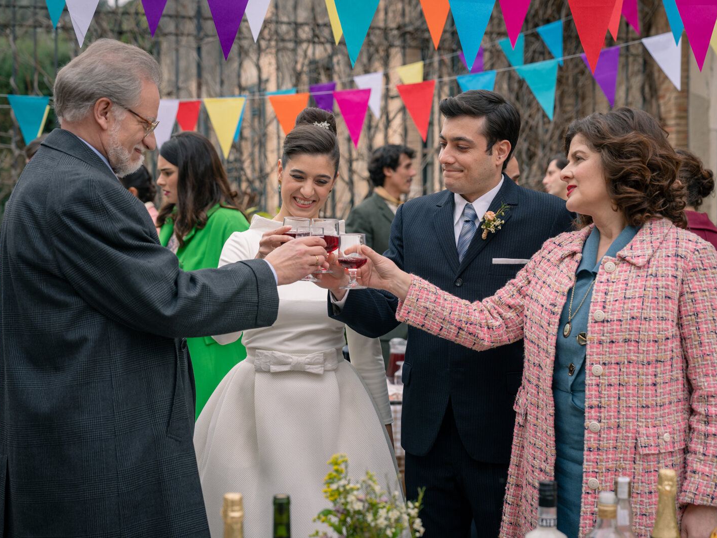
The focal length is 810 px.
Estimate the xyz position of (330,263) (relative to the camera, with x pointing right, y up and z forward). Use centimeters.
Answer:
(-7, 1, 218)

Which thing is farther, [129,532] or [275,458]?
[275,458]

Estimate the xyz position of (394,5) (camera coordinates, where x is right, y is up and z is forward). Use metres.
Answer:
(0.36, 2.67, 8.27)

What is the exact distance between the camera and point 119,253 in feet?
5.85

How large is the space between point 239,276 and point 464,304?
662 millimetres

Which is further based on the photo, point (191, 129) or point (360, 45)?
point (191, 129)

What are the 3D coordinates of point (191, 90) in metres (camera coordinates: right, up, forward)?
(-2.03, 2.17, 9.91)

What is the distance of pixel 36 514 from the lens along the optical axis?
1868mm

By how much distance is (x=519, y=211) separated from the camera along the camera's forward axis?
257cm

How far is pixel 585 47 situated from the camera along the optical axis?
3.17m

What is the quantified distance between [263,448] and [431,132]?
6558 millimetres

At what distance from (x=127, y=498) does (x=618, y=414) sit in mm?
1145

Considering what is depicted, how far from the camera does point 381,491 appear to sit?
139 centimetres

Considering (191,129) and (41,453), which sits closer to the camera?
(41,453)

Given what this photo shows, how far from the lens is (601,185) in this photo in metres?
2.03

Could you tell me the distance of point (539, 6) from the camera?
815 cm

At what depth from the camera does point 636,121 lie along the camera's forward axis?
80.7 inches

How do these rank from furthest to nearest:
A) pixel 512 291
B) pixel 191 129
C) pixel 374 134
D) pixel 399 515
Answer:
pixel 374 134 > pixel 191 129 > pixel 512 291 > pixel 399 515

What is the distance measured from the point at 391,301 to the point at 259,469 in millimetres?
623

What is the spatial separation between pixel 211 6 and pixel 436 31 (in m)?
0.89

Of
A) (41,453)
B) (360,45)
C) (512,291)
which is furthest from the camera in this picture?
(360,45)

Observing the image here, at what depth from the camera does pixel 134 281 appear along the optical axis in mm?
1776

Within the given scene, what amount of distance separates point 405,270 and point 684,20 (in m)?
1.61
